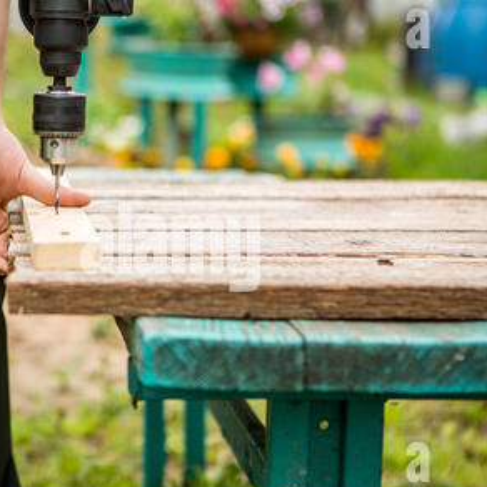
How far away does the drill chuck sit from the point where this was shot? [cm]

131.3 centimetres

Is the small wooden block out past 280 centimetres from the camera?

no

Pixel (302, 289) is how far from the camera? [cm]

118.6 centimetres

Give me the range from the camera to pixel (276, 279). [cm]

119.5 centimetres

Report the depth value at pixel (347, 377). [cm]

115.4 centimetres

